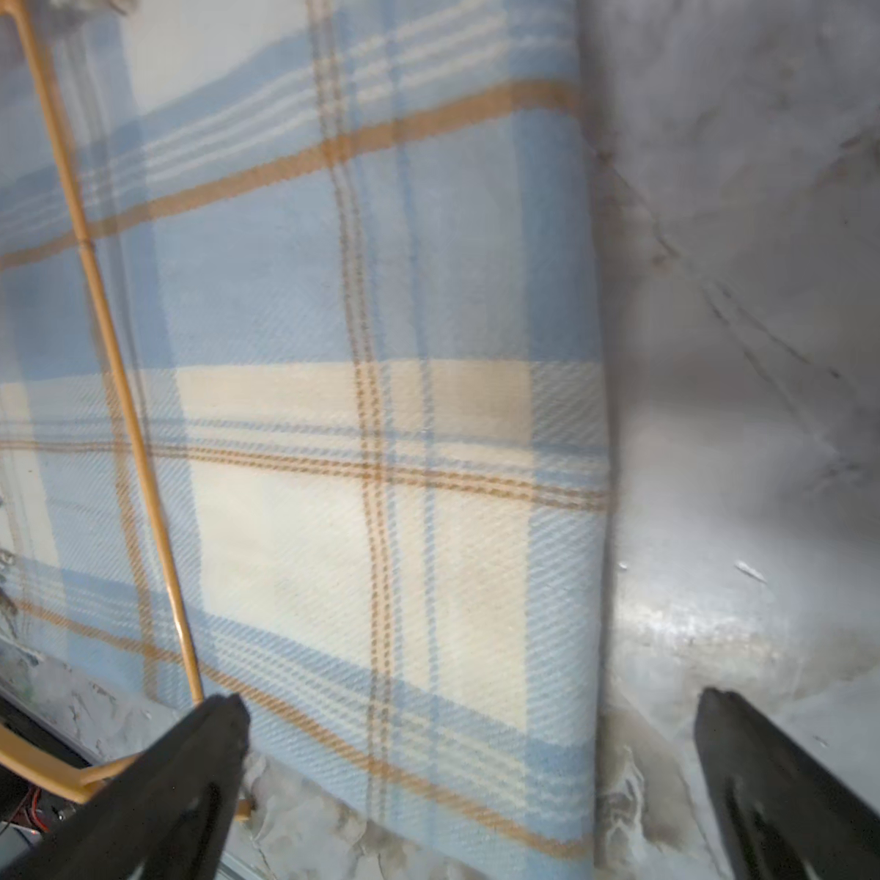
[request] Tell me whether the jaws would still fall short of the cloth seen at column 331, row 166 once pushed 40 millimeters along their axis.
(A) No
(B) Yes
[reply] B
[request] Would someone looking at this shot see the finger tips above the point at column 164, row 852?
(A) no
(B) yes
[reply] B
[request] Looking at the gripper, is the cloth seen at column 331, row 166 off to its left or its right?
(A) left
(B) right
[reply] A
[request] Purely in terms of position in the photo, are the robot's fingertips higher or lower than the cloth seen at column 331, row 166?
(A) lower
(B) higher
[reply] A
